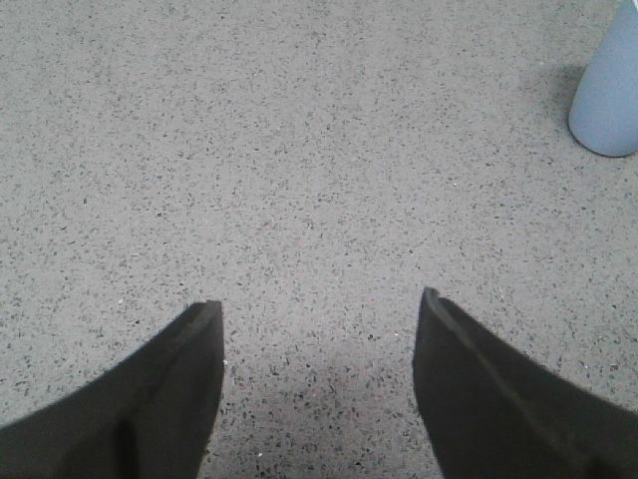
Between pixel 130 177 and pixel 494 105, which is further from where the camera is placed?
pixel 494 105

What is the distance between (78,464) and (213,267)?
0.774 ft

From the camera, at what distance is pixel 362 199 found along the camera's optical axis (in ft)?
1.070

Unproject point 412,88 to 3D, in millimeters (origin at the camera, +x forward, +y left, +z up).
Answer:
(381, -72, 100)

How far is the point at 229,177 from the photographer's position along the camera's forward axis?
32.9cm

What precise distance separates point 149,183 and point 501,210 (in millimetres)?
235

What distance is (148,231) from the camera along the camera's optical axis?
0.305m

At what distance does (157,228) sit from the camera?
30.6 cm

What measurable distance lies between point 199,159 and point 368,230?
0.125 metres

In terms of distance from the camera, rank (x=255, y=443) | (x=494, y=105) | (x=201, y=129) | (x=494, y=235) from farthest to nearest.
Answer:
1. (x=494, y=105)
2. (x=201, y=129)
3. (x=494, y=235)
4. (x=255, y=443)

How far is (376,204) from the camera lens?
12.77 inches

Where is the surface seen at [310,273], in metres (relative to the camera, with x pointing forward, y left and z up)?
(0.296, 0.006, -0.034)

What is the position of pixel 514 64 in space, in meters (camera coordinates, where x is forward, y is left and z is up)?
(0.402, -0.159, 0.125)

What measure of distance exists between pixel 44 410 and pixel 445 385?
0.071 metres

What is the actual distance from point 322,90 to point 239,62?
70 millimetres

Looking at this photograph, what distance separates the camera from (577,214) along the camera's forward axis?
0.329m

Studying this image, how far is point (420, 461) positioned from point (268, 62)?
29.6 cm

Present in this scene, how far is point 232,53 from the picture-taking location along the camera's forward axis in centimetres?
39.1

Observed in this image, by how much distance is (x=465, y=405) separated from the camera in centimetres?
9.1

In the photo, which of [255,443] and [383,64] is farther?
[383,64]

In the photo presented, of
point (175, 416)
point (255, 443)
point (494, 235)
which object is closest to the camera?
point (175, 416)

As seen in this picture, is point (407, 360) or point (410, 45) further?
point (410, 45)

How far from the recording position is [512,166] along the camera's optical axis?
0.347 metres
